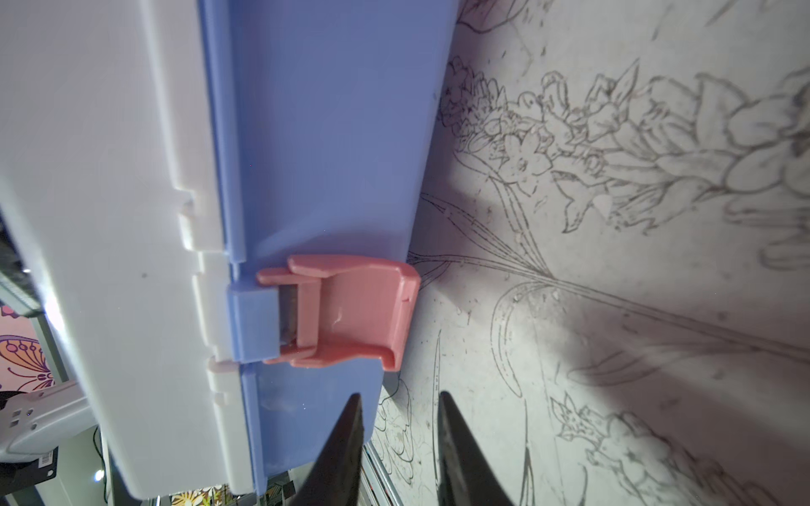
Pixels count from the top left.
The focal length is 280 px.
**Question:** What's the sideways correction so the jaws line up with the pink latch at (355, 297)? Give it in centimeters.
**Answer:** 2 centimeters to the left.

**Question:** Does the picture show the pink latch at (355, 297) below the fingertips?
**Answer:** No.

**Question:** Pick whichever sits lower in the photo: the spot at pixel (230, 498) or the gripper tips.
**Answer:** In the photo, the spot at pixel (230, 498) appears lower than the gripper tips.

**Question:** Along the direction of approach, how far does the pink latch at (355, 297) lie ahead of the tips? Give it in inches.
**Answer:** Approximately 1 inch.

